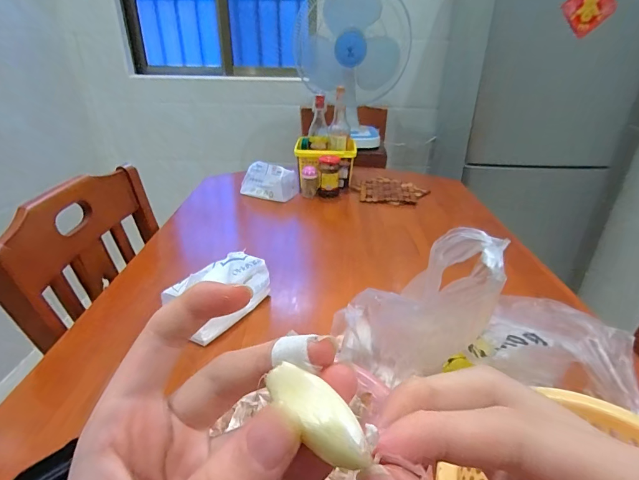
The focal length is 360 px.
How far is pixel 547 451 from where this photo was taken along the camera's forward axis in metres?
0.084

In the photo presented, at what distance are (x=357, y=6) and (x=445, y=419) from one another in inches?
57.53

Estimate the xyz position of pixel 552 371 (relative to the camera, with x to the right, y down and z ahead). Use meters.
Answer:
(0.266, 0.150, 0.415)

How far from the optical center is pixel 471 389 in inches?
4.09

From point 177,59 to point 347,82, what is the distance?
116.9cm

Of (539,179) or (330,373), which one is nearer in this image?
(330,373)

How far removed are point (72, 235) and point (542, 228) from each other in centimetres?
176.7

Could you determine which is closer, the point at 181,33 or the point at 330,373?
the point at 330,373

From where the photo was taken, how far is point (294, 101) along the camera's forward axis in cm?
204.1

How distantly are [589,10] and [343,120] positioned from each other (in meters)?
0.837

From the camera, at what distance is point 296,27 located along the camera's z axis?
1.917 m

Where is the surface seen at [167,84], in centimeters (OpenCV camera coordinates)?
(-84.6, -86.3, 201.9)

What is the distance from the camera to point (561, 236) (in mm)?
1612

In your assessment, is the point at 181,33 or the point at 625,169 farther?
the point at 181,33

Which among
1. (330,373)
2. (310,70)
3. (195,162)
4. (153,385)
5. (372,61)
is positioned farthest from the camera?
(195,162)

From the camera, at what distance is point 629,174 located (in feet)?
4.994

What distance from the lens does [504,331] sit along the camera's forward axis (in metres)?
0.419

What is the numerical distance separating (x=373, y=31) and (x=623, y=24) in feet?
2.718

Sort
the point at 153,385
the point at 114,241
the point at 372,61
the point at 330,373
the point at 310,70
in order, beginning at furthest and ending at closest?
the point at 310,70 > the point at 372,61 > the point at 114,241 > the point at 153,385 > the point at 330,373

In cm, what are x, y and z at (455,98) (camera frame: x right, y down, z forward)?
(68.5, -71.0, 183.0)

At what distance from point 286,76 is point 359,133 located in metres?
0.733

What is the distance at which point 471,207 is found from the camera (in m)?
1.067

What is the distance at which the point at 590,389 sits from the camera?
40.6 cm
